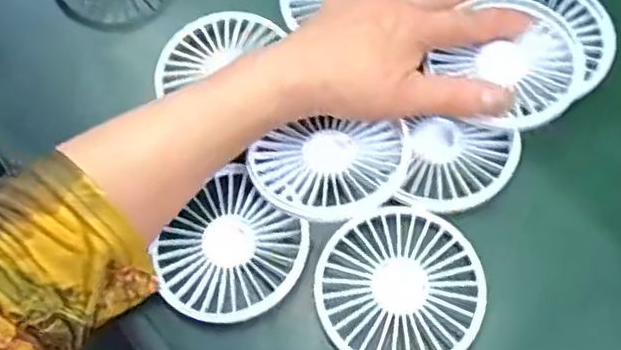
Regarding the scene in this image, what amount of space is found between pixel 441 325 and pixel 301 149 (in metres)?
0.120

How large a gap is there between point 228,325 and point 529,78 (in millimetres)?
219

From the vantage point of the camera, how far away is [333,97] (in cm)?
33.9

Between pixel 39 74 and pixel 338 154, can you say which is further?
pixel 39 74

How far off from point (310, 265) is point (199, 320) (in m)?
0.066

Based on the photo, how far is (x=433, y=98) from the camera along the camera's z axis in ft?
1.139

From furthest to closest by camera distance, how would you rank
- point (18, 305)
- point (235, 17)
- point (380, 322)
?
point (235, 17) → point (380, 322) → point (18, 305)

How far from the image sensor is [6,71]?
44.2 centimetres

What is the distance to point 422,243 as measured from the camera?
34.9 centimetres

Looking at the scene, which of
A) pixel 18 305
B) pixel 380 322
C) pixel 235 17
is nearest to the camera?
pixel 18 305

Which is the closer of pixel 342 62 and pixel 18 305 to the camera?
pixel 18 305

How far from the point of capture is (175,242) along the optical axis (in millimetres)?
363

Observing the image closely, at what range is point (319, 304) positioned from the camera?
1.119 ft

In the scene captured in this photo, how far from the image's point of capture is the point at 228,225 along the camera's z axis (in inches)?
14.39

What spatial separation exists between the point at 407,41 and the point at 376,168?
0.234 ft

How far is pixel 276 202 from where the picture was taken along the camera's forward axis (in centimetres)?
34.8

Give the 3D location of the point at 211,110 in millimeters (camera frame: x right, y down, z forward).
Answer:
(-48, -31, 315)

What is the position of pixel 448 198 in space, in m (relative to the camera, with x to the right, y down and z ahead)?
(0.076, 0.013, 0.358)

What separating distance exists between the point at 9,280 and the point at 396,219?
19.5 cm

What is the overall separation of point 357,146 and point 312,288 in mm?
82

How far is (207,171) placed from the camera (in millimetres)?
340

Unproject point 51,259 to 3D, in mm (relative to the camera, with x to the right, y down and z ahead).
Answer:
(-122, 40, 306)

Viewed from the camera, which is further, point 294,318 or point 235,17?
point 235,17
